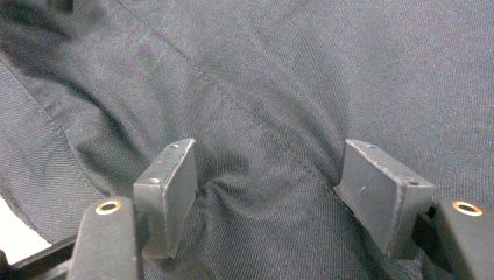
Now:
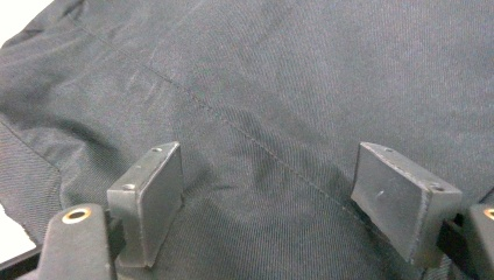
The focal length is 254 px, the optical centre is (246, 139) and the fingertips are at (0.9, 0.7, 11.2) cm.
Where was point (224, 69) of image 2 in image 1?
[240, 45]
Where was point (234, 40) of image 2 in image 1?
[254, 15]
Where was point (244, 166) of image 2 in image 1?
[251, 155]
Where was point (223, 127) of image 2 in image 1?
[232, 110]
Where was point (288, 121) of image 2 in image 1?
[301, 110]
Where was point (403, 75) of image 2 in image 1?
[428, 82]
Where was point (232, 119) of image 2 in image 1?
[243, 102]
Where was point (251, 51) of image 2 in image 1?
[270, 30]
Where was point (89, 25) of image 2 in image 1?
out of view
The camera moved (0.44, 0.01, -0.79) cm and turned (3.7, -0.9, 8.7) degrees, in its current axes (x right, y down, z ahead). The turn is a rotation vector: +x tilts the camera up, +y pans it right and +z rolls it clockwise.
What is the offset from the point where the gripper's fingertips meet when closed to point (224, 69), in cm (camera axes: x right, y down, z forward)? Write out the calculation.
In image 1: (240, 45)
Lens distortion: small
With the camera's turn undone = (240, 45) rotated by (-3.7, 0.9, -8.7) degrees = (231, 65)
Disparity in x = 231 − 224 = 7 px, too small to triangulate
Depth ≈ 15.5 cm
Right of the camera = (x − centre x) × depth ÷ focal length = (224 − 246) × 15.5 ÷ 254 = -1.3 cm
Down from the camera = (y − centre y) × depth ÷ focal length = (69 − 139) × 15.5 ÷ 254 = -4.3 cm
From the fingertips = (right, down, depth) − fingertips = (-1.3, -4.3, 15.5) − (0.9, 0.7, 11.2) = (-2.2, -5.0, 4.3) cm
Between the fingers? no
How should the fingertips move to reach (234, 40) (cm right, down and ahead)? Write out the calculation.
In image 1: (254, 15)
Lens distortion: small
With the camera's turn undone = (254, 15) rotated by (-3.7, 0.9, -8.7) degrees = (241, 35)
Disparity in x = 241 − 234 = 7 px, too small to triangulate
Depth ≈ 16.4 cm
Right of the camera = (x − centre x) × depth ÷ focal length = (234 − 246) × 16.4 ÷ 254 = -0.8 cm
Down from the camera = (y − centre y) × depth ÷ focal length = (40 − 139) × 16.4 ÷ 254 = -6.4 cm
From the fingertips = (right, down, depth) − fingertips = (-0.8, -6.4, 16.4) − (0.9, 0.7, 11.2) = (-1.7, -7.1, 5.2) cm
Between the fingers? no
